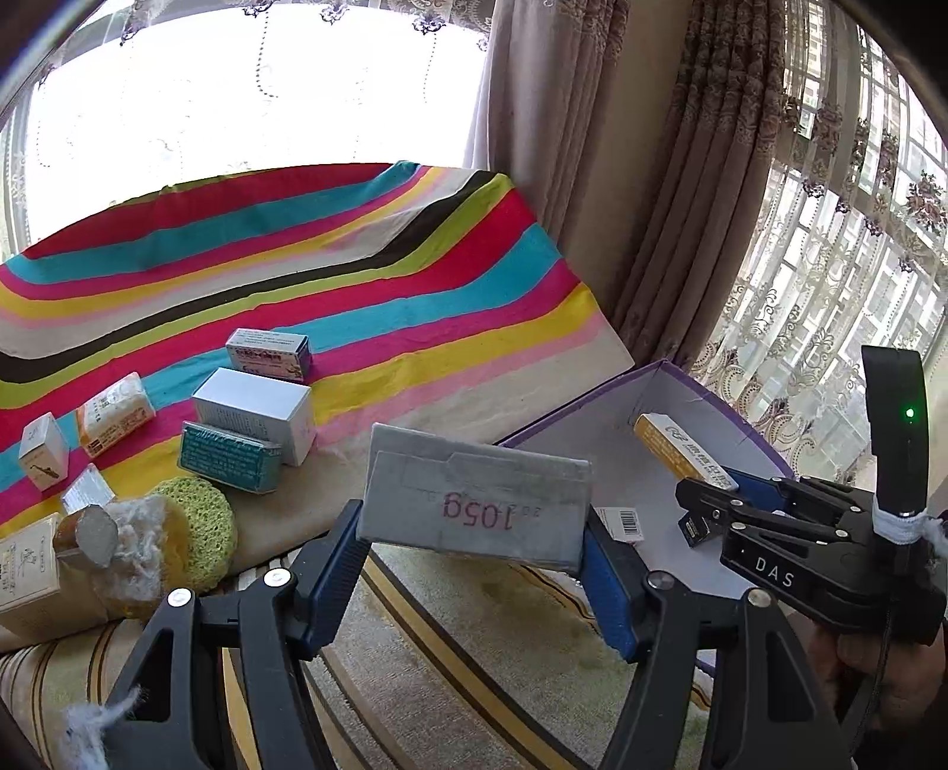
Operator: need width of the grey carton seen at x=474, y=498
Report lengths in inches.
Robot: Approximately 1.2 in.
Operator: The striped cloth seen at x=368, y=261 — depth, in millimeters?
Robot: Approximately 506 mm.
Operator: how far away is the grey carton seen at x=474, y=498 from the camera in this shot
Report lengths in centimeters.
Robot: Approximately 9.8 cm.
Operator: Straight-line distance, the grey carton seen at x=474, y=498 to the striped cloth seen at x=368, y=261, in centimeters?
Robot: Approximately 50.0 cm.
